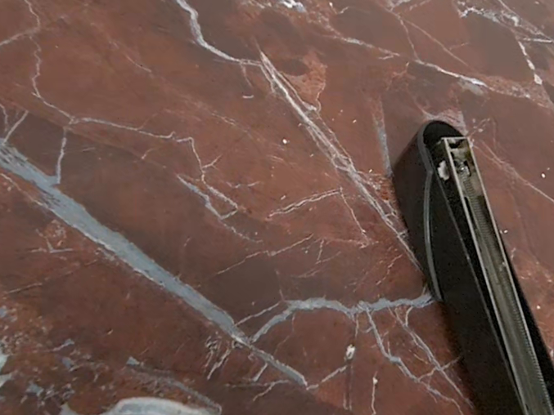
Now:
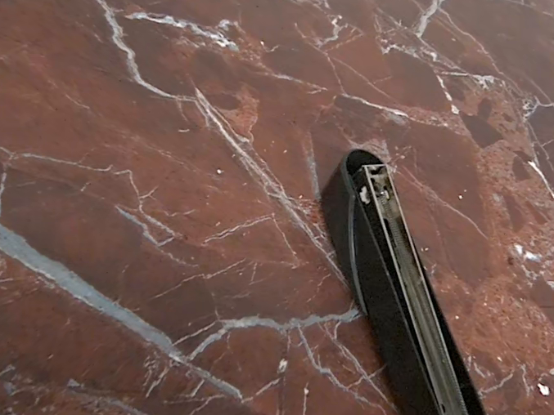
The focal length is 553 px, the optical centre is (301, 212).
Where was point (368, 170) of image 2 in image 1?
[447, 143]
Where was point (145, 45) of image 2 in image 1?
[208, 5]
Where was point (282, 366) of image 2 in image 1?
[350, 352]
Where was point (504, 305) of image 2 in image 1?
out of view
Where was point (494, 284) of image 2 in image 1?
out of view
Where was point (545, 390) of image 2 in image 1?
out of view
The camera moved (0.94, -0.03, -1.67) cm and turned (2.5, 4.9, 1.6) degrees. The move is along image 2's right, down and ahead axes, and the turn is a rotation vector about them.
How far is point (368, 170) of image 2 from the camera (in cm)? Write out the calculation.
In image 1: (447, 143)
Lens distortion: small
Corrected for the turn = (447, 143) rotated by (-2.5, -4.9, -1.6) degrees = (395, 165)
Shift in x = 395 − 368 = 27 px
Pixels from centre = 395 − 301 = 94 px
Depth = (focal length × move right − pixels from centre × move ahead) ÷ shift = (553 × 0.94 − 94 × (-1.67)) ÷ 27 = (519.82 − (-156.98)) ÷ 27 = 676.8 ÷ 27 = 25.1 cm
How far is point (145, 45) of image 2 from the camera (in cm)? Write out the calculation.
In image 1: (208, 5)
Lens distortion: small, but non-square pixels can throw off triangulation
Depth ≈ 26.0 cm
